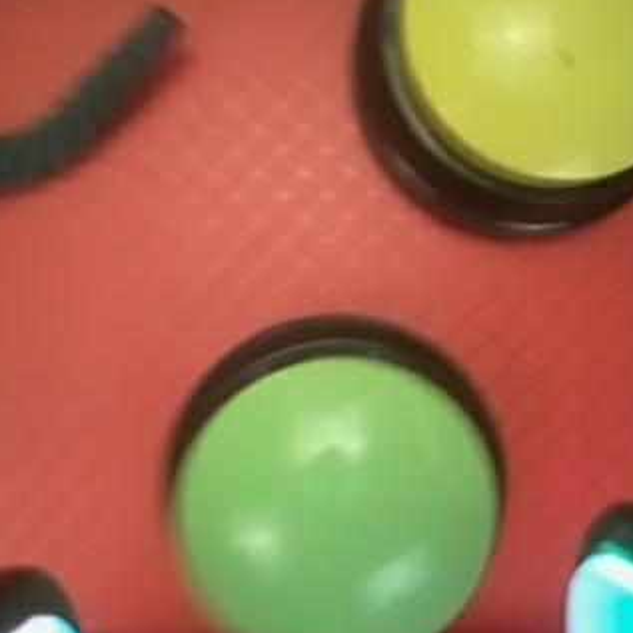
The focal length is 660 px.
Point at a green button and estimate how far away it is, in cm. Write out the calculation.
Position in the image: (336, 512)
Opposite edges: (190, 586), (486, 445)
Span in pixels = √((486 − 190)² + (586 − 445)²) = 328 px
Physical span ≈ 7.3 cm
Distance from the camera = focal length × physical span ÷ span in pixels = 660 × 7.3 ÷ 328 = 14.7 cm
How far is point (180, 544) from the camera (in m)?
0.149
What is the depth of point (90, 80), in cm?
16.1
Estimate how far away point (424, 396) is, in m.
0.143
